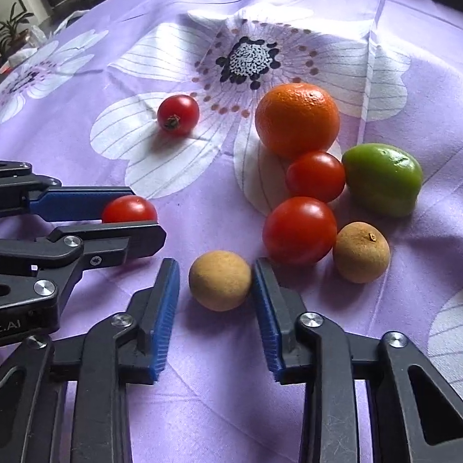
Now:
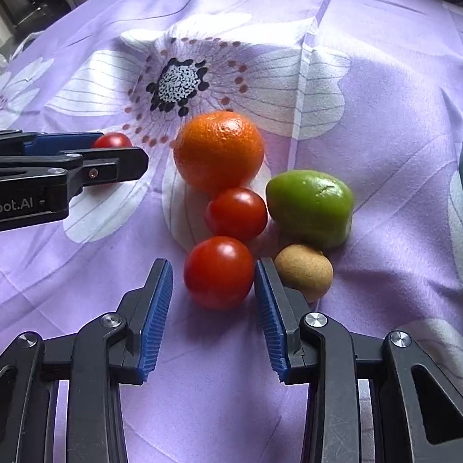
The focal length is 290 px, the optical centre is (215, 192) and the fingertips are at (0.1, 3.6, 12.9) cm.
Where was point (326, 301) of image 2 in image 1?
[395, 266]
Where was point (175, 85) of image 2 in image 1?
[248, 60]
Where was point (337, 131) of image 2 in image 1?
[400, 117]
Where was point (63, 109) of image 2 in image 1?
[128, 71]
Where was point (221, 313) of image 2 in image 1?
[302, 269]
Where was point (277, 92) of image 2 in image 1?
[347, 77]
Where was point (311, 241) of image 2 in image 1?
[380, 211]
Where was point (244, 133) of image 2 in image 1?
[328, 103]
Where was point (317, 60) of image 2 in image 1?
[382, 54]
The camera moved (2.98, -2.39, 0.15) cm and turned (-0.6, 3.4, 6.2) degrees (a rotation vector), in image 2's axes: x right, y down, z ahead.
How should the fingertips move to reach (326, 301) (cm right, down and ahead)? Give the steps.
In image 1: (395, 266)
Lens distortion: significant, but it mostly cancels in the depth
Corrected for the turn = (395, 266) rotated by (0.6, -3.4, -6.2) degrees = (378, 242)
Shift in y = 242 − 301 = -59 px
Pixels from centre = 242 − 192 = 50 px
Depth = (focal length × move down − pixels from centre × move ahead) ÷ shift = (290 × (-2.39) − 50 × 0.15) ÷ (-59) = (-693.1 − 7.5) ÷ (-59) = -700.6 ÷ (-59) = 11.9 cm
Right of the camera ≈ 5.1 cm
Down from the camera ≈ 5.0 cm
Offset = (right, down, depth) − fingertips = (5.1, 5.0, 11.9) − (0.1, 3.6, 12.9) = (5.0, 1.4, -1.0) cm
Would closing now pinch that exact spot? maybe
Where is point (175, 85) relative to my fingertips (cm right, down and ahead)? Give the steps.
In image 1: (248, 60)
Lens distortion: too large to triangulate
Depth ≈ 19.6 cm
Right of the camera ≈ -2.8 cm
Down from the camera ≈ -7.7 cm
Offset = (right, down, depth) − fingertips = (-2.8, -7.7, 19.6) − (0.1, 3.6, 12.9) = (-2.9, -11.3, 6.7) cm
Would closing now pinch that exact spot? no
